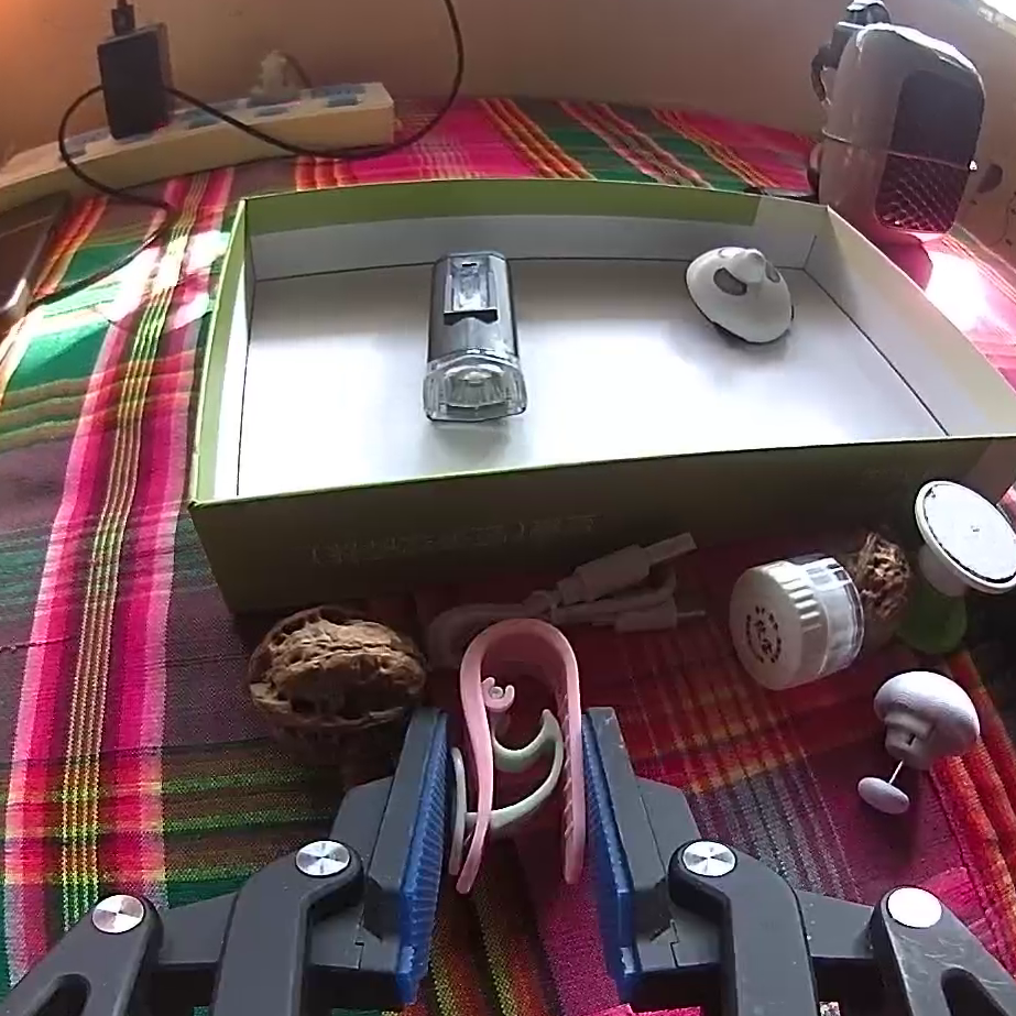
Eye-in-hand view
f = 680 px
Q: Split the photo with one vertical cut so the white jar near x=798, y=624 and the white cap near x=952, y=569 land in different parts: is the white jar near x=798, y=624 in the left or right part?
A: Left.
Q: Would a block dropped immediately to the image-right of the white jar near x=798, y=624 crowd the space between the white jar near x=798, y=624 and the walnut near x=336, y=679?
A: No.
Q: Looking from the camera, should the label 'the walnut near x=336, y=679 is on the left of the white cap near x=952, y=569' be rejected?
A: No.
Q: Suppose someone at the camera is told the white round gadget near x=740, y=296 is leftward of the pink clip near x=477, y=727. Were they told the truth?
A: No.
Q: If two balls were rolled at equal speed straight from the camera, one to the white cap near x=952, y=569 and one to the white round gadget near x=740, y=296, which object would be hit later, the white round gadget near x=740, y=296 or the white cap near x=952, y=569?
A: The white round gadget.
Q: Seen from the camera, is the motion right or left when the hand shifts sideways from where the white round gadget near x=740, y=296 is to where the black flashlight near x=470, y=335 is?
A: Left.
